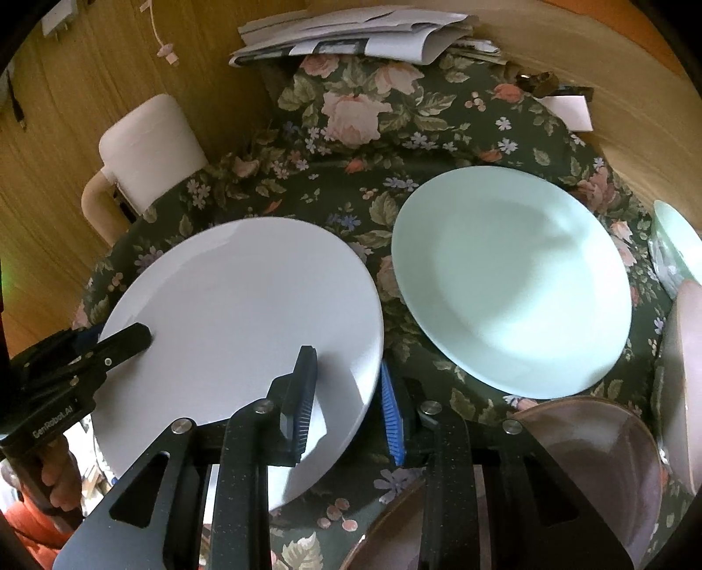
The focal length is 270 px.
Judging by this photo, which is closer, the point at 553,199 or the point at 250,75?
the point at 553,199

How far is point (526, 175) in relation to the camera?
17.5cm

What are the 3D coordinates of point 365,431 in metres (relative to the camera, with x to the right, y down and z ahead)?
(0.011, 0.067, 0.117)

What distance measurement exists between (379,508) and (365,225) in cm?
18.0

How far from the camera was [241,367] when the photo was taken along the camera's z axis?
0.137m

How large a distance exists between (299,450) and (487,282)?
0.143 meters

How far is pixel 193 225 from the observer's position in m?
0.200

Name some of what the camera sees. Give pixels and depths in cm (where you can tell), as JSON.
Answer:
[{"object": "white plate", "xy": [246, 324], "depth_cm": 15.1}, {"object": "cream jug", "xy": [145, 148], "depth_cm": 14.3}, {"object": "pale green plate", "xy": [509, 280], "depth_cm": 15.2}, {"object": "green bowl", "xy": [677, 245]}]

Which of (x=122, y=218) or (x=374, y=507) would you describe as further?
(x=122, y=218)

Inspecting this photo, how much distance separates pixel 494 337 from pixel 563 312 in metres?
0.057

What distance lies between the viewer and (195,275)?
176 millimetres

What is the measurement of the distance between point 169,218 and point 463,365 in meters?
0.230

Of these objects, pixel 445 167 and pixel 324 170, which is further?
pixel 324 170

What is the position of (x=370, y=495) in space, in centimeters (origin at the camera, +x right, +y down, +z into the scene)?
(1.3, 9.4, 9.9)

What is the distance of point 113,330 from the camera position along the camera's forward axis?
149 mm

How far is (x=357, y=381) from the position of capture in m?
0.110

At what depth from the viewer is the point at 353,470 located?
0.352 feet

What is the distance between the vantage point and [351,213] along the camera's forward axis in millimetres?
205
